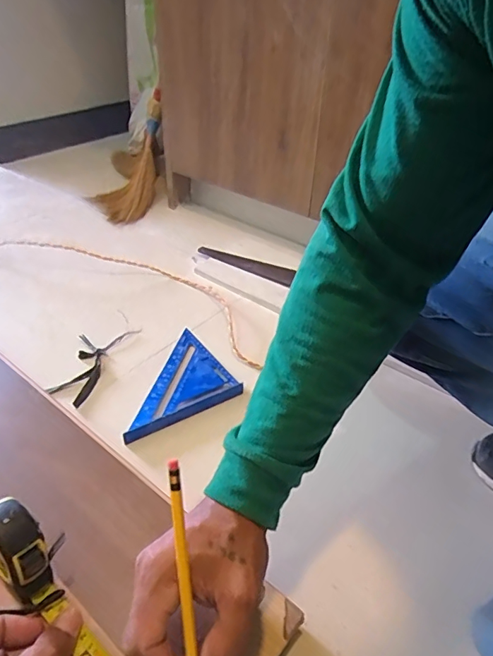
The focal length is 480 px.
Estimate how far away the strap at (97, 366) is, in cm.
74.1
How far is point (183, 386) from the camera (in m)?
0.703
